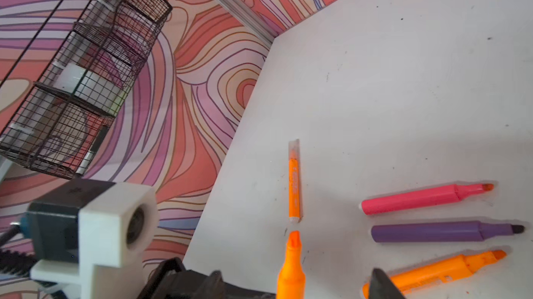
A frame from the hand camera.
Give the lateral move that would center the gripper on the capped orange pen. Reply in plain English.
Approximately 0.3 inches right.
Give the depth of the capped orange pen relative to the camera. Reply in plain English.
15.2 inches from the camera.
